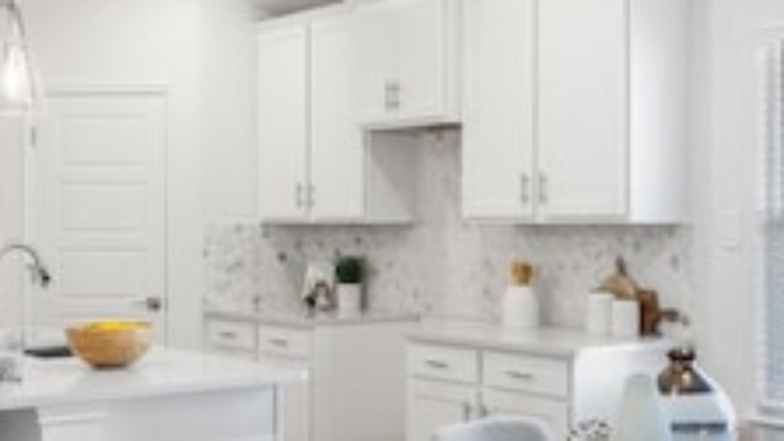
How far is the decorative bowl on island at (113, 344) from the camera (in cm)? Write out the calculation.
Edge pixels: (66, 339), (151, 339)
Actual size ~ 26.1 cm
Size in the image = 151 - 66 = 85 px
Focal length ~ 1320 px
Distance from the camera = focal length * actual size / size in the image = 1320 * 26.1 / 85 = 405.3 cm
